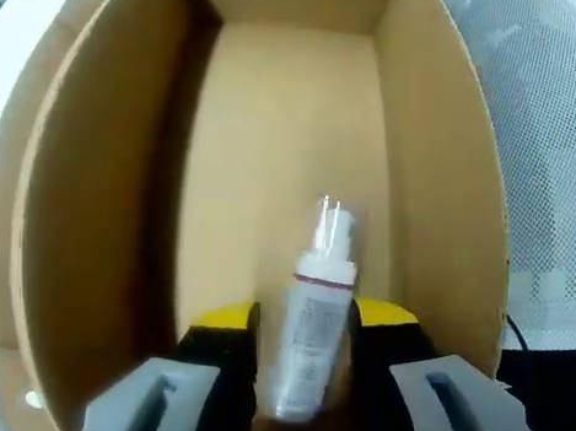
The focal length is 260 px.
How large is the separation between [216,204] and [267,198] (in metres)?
0.03

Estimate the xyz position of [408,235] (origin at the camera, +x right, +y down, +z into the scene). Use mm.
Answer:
(61, 11, 122)

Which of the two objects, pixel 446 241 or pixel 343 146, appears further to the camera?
pixel 343 146

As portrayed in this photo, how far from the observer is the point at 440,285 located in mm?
92

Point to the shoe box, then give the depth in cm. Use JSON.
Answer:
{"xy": [272, 140], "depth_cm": 14.9}

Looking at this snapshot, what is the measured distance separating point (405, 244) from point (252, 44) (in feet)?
0.56

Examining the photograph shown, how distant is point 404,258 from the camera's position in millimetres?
126

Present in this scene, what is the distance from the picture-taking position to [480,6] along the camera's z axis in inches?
6.48

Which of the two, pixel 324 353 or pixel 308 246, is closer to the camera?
pixel 324 353

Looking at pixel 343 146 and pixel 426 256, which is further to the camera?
pixel 343 146

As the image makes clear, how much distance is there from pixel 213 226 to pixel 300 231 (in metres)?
0.05

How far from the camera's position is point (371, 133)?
0.15 m

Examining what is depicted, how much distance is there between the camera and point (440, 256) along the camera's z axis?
3.69 inches

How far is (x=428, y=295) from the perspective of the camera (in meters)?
0.10

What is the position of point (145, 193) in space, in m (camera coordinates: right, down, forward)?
(-0.083, -0.011, 0.134)

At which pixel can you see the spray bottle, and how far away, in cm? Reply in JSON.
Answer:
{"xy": [311, 324], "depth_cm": 9.7}

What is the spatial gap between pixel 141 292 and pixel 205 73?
0.15 m

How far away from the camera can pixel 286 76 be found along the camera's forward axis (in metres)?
0.16

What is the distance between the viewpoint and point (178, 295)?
0.13 meters
